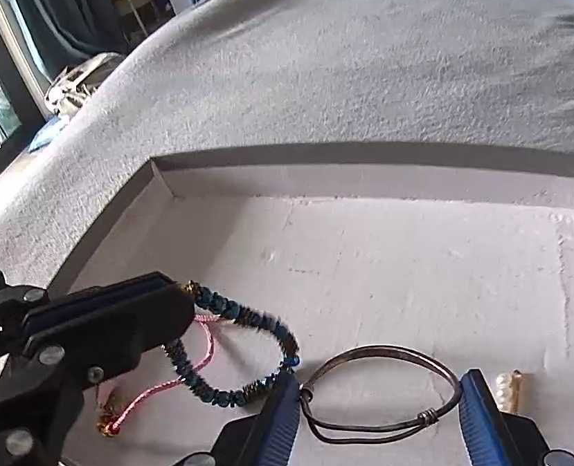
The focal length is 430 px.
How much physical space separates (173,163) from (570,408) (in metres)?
0.261

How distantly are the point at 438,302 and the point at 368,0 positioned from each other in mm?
532

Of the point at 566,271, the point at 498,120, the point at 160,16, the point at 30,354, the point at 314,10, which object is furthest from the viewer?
the point at 160,16

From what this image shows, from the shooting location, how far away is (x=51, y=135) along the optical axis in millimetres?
1495

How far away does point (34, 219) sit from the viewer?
0.348m

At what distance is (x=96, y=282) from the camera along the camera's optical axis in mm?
241

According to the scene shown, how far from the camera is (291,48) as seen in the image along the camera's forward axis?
457mm

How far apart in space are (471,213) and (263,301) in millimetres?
114

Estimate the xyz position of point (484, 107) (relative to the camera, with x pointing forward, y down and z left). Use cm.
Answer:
(28.3, -9.7, -14.2)

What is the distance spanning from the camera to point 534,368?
0.138m

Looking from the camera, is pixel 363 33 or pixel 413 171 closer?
pixel 413 171

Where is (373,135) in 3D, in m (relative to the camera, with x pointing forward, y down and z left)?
(0.290, -0.069, -0.058)

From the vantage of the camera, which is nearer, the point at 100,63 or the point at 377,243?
the point at 377,243

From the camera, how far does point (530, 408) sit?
0.128 meters

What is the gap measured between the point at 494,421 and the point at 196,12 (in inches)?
27.62

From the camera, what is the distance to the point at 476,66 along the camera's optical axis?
33.0 centimetres

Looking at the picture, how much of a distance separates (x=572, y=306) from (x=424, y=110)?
0.193m

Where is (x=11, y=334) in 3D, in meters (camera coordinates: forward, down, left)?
(0.108, 0.027, 0.086)

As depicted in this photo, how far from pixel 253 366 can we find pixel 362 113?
214 millimetres

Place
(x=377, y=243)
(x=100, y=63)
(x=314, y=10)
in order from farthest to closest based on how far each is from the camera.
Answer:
1. (x=100, y=63)
2. (x=314, y=10)
3. (x=377, y=243)

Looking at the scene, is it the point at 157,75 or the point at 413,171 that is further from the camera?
the point at 157,75

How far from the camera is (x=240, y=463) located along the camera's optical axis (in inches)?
3.07

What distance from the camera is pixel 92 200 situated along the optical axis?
1.104ft
